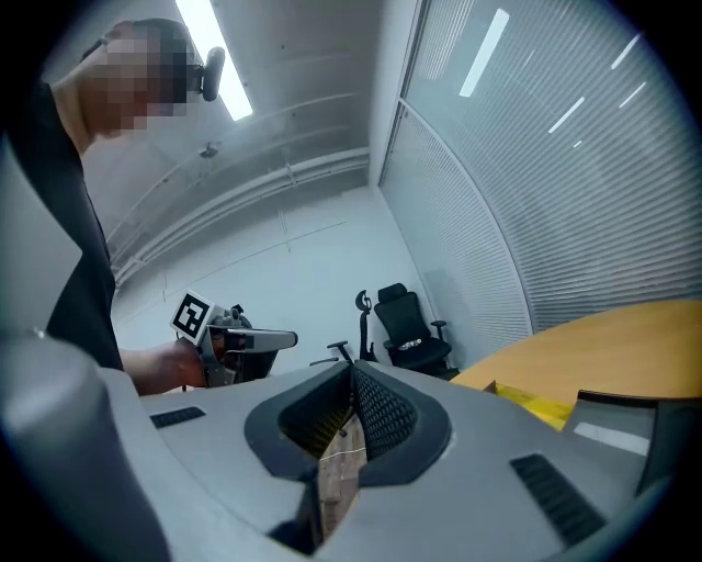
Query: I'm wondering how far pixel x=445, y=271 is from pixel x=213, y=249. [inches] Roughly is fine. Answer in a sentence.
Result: distance from pixel x=213, y=249 to pixel x=445, y=271 is roughly 116 inches
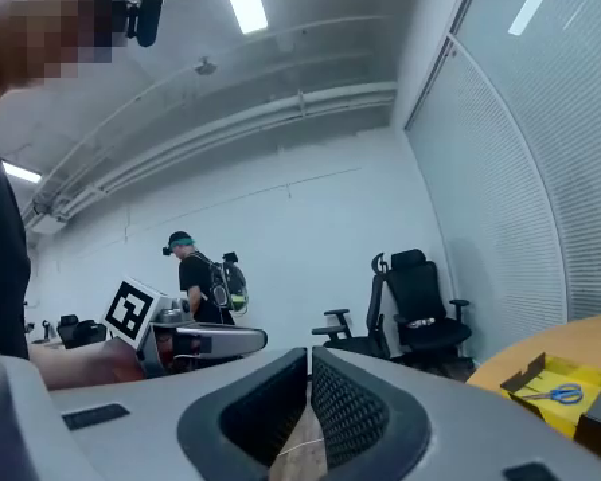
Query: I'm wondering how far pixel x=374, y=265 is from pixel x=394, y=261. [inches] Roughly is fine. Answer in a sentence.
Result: distance from pixel x=394, y=261 to pixel x=374, y=265 is roughly 21 inches
